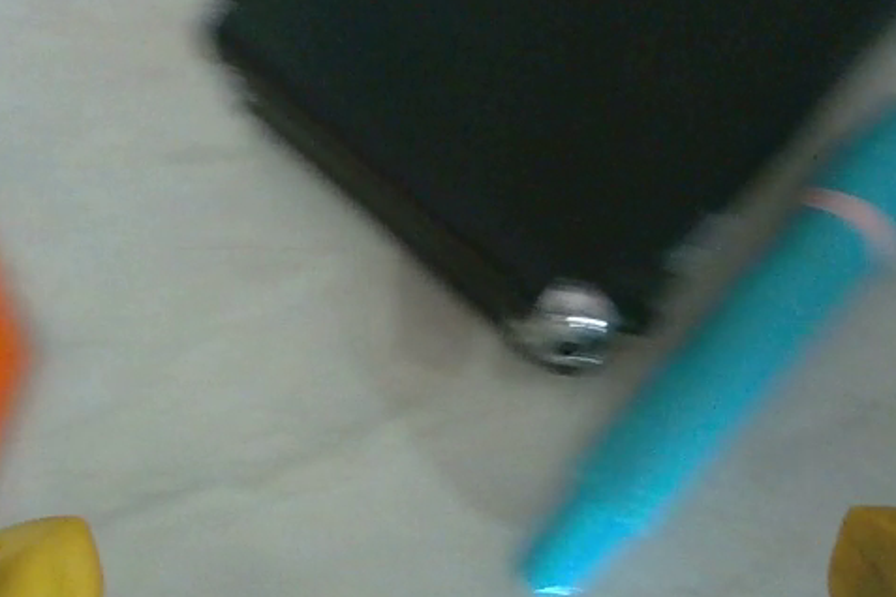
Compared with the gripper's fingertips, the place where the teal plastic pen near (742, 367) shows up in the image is higher.
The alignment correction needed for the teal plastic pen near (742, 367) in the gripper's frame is 95 millimeters right and 63 millimeters down.
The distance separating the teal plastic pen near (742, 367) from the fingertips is 180 millimeters.
